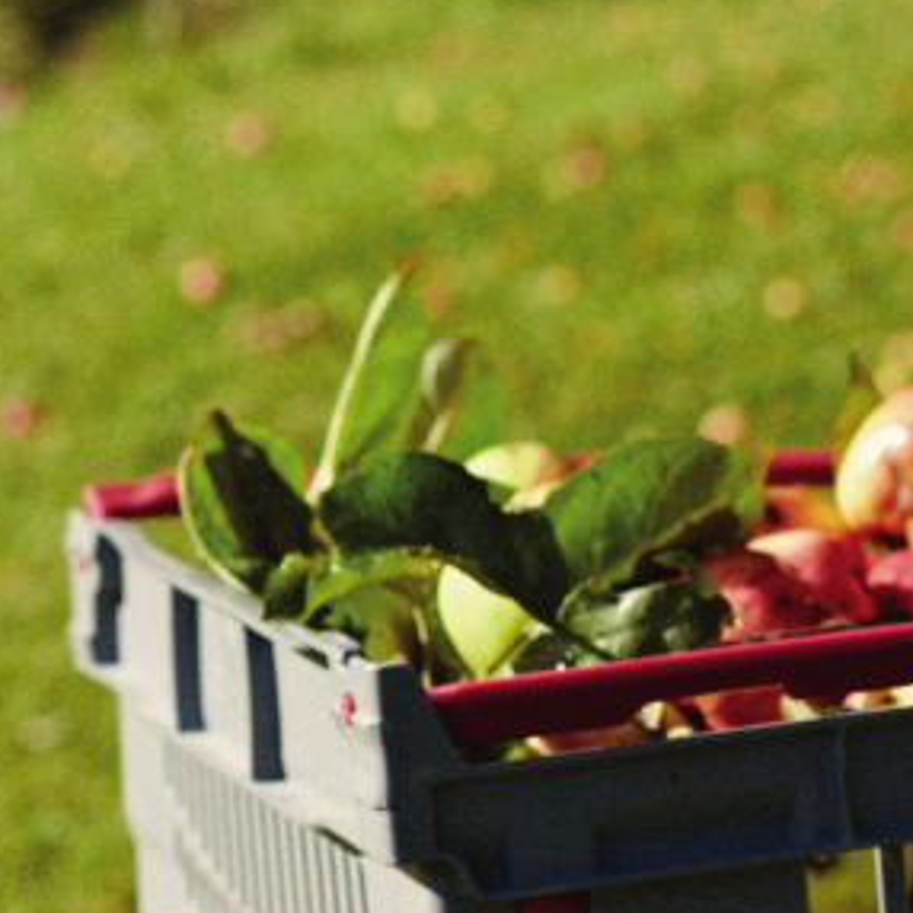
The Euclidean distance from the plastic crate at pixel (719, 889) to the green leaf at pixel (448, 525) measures 17 cm.
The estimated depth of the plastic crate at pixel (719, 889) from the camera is 120 cm.
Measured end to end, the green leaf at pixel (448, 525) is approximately 9 cm.
